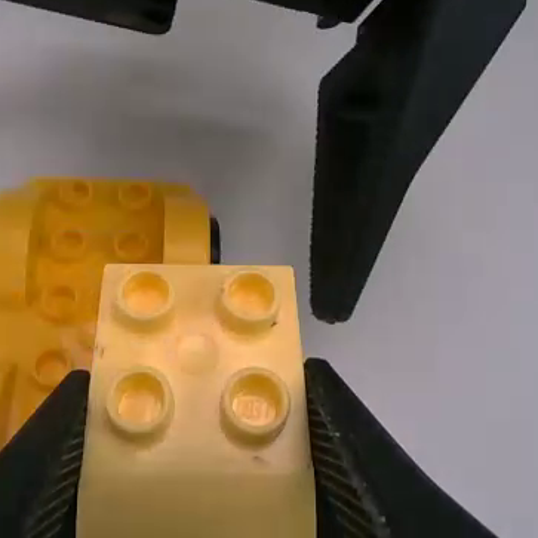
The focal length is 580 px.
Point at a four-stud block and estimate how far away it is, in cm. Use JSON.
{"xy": [196, 406], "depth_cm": 8.2}
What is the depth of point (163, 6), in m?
0.154
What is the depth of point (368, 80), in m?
0.137
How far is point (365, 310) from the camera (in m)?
0.170
